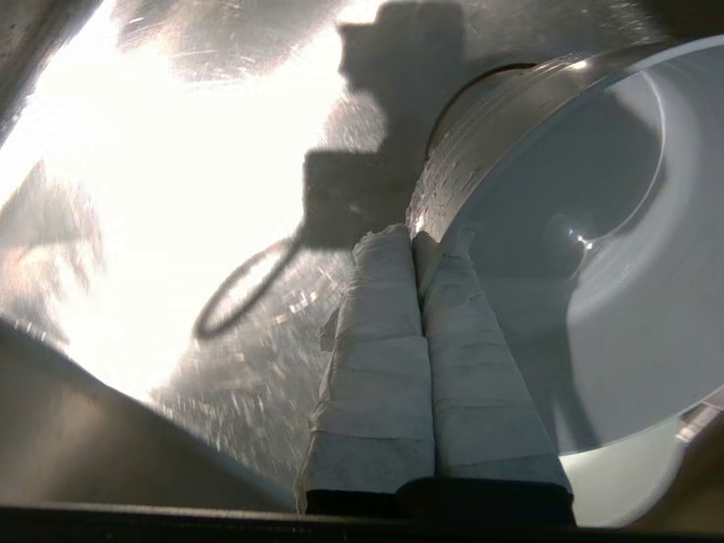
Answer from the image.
What's the z-distance of the surface at x=286, y=182 from the camera in mm?
Answer:
293
From the camera, how far is the surface at x=44, y=127 in mm?
Answer:
271
Find the depth of the surface at x=108, y=332. (in mm)
Answer:
294
What depth would a depth sensor at the camera report for the surface at x=701, y=473 in mm?
Answer:
334
The surface at x=84, y=334 — depth in mm?
Answer:
290
Work out how far the surface at x=122, y=187 is from the camera's viewpoint. (in mm)
Answer:
282
Give me the range from the camera to the surface at x=339, y=265. (in mm)
Answer:
306
